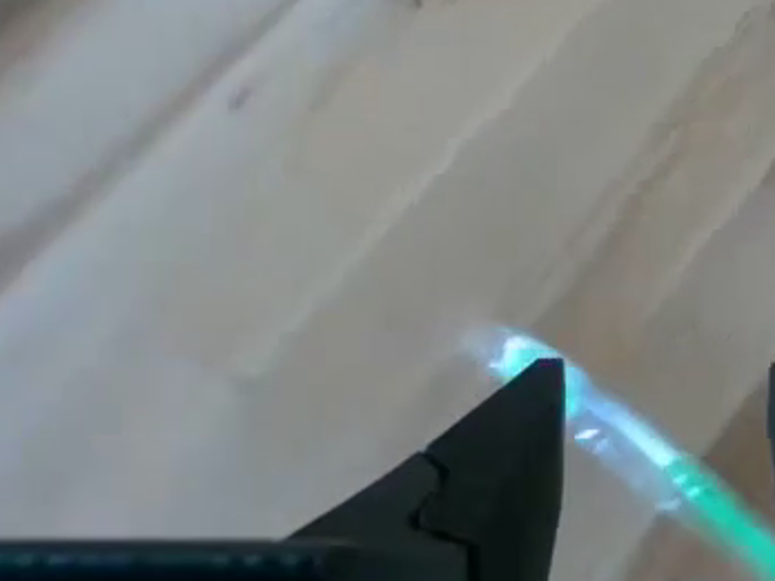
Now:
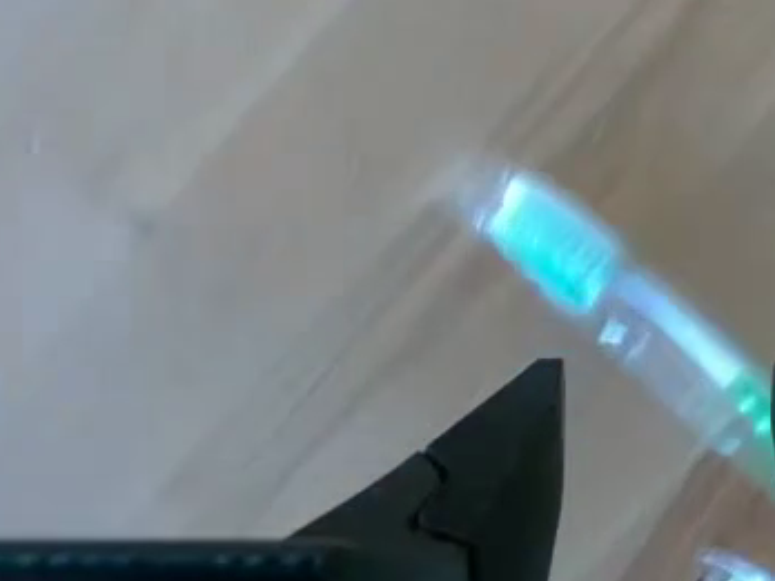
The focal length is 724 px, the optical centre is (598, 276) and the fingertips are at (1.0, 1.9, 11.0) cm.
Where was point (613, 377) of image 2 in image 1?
[586, 465]
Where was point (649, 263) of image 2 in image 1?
[607, 390]
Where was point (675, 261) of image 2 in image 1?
[625, 387]
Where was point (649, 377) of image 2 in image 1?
[611, 463]
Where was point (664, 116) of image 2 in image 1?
[611, 290]
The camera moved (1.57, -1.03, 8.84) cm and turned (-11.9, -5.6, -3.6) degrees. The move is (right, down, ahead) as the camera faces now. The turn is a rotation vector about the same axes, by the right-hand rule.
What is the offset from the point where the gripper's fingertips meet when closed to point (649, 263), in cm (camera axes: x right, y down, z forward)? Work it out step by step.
Match in image 1: (607, 390)
Lens distortion: small
Without the rotation = (607, 390) rotated by (11.9, 5.6, 3.6) degrees = (675, 241)
Shift in x = 675 − 649 = 26 px
Pixels from centre = 675 − 598 = 77 px
Depth = (focal length × move right − pixels from centre × move ahead) / shift = (724 × 1.57 − 77 × 8.84) / 26 = (1136.68 − 680.68) / 26 = 456 / 26 = 17.5 cm
Right of the camera = (x − centre x) × depth / focal length = (649 − 598) × 17.5 / 724 = 1.2 cm
Down from the camera = (y − centre y) × depth / focal length = (263 − 276) × 17.5 / 724 = -0.3 cm
From the fingertips = (right, down, depth) − fingertips = (1.2, -0.3, 17.5) − (1.0, 1.9, 11.0) = (0.2, -2.2, 6.5) cm
Would the fingertips close on that exact spot? no
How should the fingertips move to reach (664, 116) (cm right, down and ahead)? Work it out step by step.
Match in image 1: (611, 290)
Lens distortion: small, but there's too little parallax to triangulate reliably
Depth ≈ 18.5 cm
Right of the camera = (x − centre x) × depth / focal length = (664 − 598) × 18.5 / 724 = 1.7 cm
Down from the camera = (y − centre y) × depth / focal length = (116 − 276) × 18.5 / 724 = -4.1 cm
From the fingertips = (right, down, depth) − fingertips = (1.7, -4.1, 18.5) − (1.0, 1.9, 11.0) = (0.7, -6.0, 7.5) cm
Would the fingertips close on that exact spot? no
